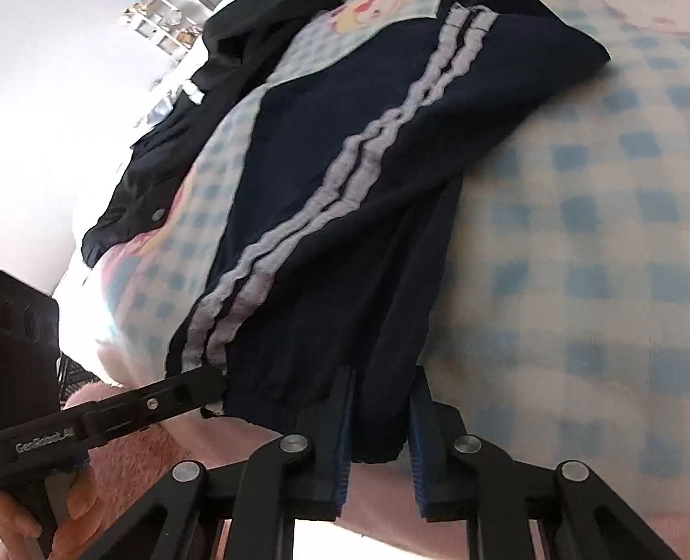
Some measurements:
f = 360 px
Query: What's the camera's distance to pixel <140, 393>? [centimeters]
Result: ~14 cm.
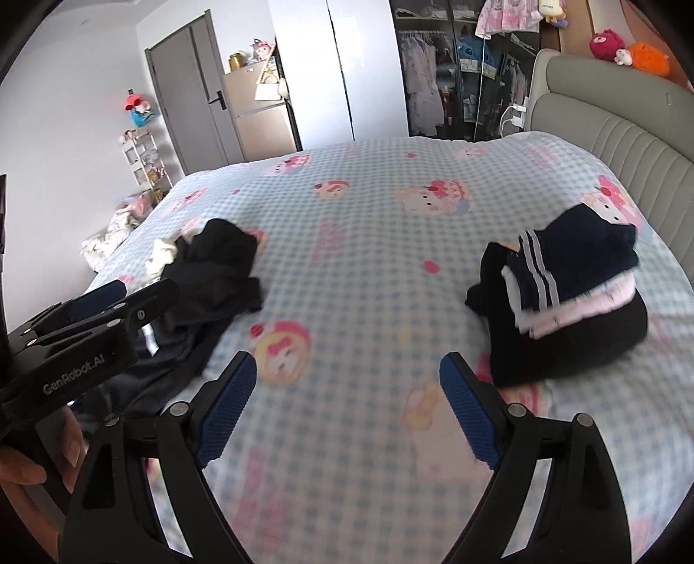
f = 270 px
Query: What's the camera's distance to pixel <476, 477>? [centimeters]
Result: ~23 cm.
